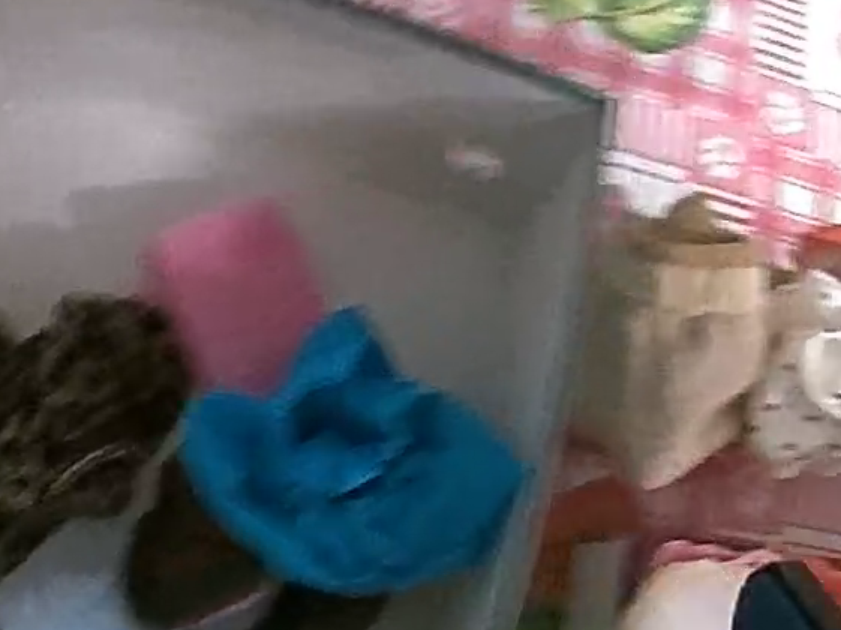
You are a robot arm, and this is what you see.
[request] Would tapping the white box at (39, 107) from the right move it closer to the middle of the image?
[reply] no
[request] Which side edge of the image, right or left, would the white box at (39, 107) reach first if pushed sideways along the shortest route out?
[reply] left
